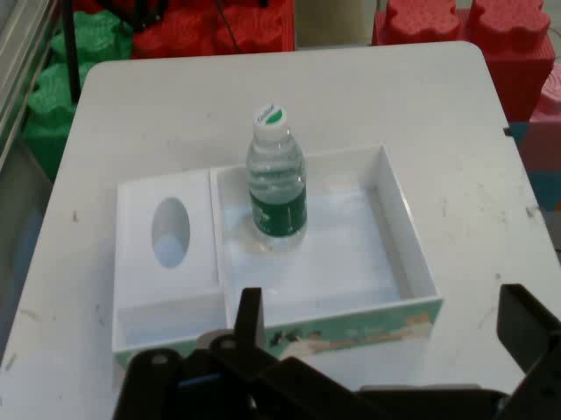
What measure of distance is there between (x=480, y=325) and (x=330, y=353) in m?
0.156

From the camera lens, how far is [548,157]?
1.094 meters

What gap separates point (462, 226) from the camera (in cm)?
61.8

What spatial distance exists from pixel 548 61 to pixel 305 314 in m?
0.667

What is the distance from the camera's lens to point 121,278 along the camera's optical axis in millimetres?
513

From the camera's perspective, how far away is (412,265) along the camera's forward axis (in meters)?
0.552

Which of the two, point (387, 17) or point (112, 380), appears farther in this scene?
point (387, 17)

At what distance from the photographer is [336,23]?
1858 mm

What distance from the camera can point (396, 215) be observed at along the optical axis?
0.584 m

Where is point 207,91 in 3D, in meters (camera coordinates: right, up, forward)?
(-0.110, 0.177, 0.793)

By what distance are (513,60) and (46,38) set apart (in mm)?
833

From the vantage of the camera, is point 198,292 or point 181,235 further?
point 181,235

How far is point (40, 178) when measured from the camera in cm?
107.4

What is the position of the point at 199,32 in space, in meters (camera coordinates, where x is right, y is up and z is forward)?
(-0.152, 0.331, 0.996)

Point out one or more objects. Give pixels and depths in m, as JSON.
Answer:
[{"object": "box", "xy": [351, 271], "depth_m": 0.588}]

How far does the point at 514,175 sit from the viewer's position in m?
0.657

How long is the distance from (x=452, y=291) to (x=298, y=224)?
0.588 ft

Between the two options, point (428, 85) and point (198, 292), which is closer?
point (198, 292)
